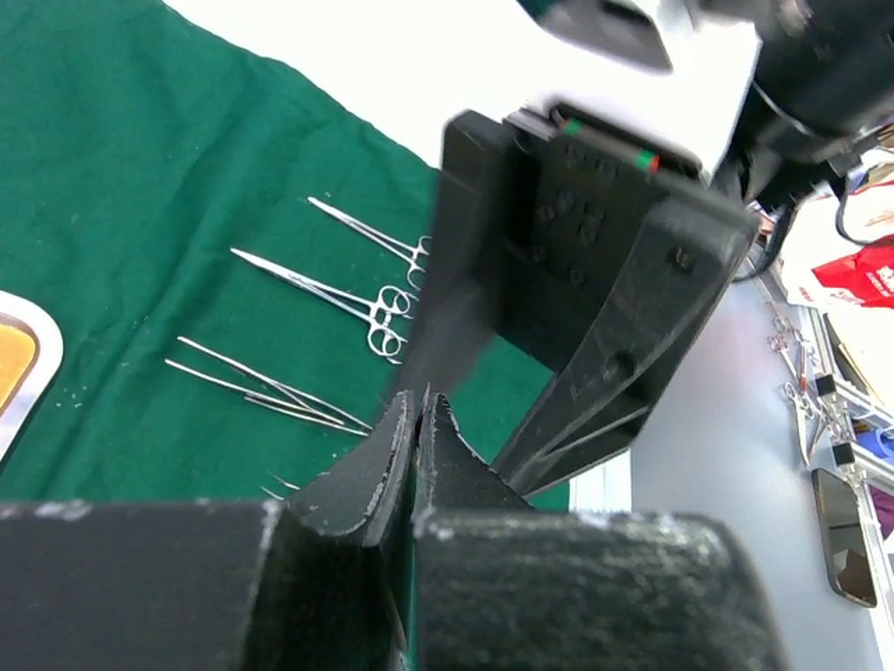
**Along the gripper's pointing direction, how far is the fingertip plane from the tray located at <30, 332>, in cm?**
13 centimetres

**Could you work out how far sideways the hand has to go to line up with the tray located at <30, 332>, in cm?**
left: 25 centimetres

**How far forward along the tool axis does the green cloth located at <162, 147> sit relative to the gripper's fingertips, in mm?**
319 millimetres

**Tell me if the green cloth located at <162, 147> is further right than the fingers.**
no

